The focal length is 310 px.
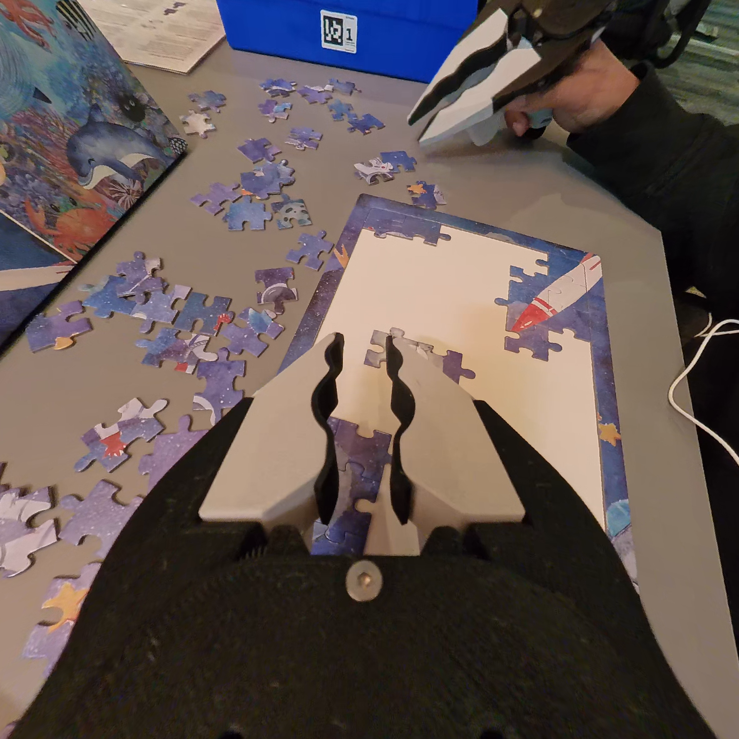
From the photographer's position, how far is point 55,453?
0.16 m

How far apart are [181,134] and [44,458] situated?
298 millimetres

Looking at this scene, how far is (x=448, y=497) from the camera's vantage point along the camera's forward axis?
0.07 meters

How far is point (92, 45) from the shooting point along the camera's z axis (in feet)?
0.71

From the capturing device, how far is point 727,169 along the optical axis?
26.3cm

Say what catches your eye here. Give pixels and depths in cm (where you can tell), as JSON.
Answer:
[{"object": "white cable", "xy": [671, 390]}, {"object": "puzzle tray", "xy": [307, 320], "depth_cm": 21.3}, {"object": "table", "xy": [254, 477], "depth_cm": 7.1}, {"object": "blue bin", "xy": [399, 36], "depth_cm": 34.7}]

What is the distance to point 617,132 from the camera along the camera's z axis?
28.5 centimetres

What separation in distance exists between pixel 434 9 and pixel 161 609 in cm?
50.6

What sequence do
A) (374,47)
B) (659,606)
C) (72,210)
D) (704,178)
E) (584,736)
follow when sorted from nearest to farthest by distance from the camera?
1. (584,736)
2. (659,606)
3. (72,210)
4. (704,178)
5. (374,47)

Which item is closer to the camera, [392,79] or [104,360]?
[104,360]

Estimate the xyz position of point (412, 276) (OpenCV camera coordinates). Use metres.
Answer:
(0.033, -0.072, 0.239)

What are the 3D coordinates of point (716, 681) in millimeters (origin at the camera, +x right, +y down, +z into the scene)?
(160, 144, 143)

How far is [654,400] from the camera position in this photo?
209 mm

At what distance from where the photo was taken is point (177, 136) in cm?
26.8

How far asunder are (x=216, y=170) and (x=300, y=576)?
0.33 meters

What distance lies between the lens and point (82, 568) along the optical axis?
0.462 feet

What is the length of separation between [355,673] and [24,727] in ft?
0.14

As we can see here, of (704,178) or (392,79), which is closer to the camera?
(704,178)
